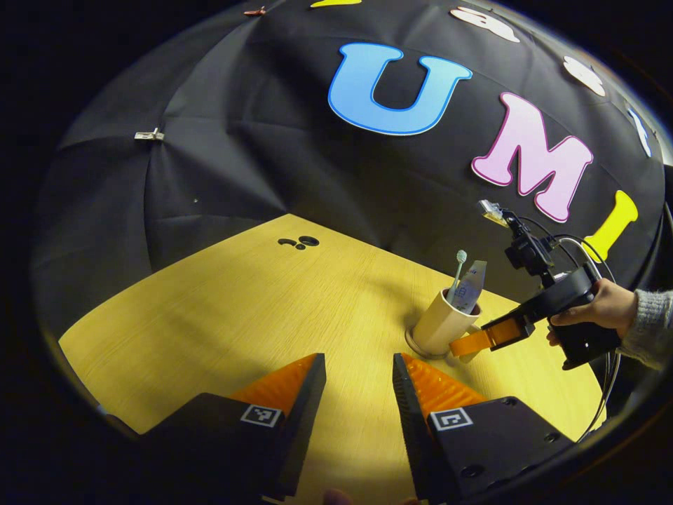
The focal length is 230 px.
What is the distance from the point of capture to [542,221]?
420 mm

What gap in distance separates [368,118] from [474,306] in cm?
51.4

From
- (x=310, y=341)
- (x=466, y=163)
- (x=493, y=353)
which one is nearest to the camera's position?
(x=310, y=341)

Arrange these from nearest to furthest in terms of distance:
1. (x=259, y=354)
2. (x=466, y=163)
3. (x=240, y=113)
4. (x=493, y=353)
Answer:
(x=259, y=354)
(x=493, y=353)
(x=466, y=163)
(x=240, y=113)

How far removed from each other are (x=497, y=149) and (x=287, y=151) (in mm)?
558

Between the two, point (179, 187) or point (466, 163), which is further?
point (179, 187)

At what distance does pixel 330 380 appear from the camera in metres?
0.228

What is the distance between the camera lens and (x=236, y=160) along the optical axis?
59.2 centimetres

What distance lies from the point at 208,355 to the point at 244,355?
0.152 feet

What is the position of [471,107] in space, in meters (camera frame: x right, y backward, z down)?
(0.300, -0.350, -0.396)

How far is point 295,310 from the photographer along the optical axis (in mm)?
335

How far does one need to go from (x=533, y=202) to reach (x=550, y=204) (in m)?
0.064

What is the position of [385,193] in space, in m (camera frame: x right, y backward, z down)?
(0.129, -0.570, -0.179)

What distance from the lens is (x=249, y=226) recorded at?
2.343ft

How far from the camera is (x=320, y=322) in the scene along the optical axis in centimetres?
32.5

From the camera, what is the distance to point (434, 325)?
30.0cm

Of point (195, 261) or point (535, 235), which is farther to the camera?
point (535, 235)

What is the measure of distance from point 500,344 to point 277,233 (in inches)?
21.71

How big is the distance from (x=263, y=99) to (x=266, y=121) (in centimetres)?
9.1

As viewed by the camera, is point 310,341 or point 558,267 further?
point 558,267

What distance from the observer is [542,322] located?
0.491 meters

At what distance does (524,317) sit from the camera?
0.187 m

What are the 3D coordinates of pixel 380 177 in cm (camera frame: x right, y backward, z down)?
(11.0, -54.6, -22.2)
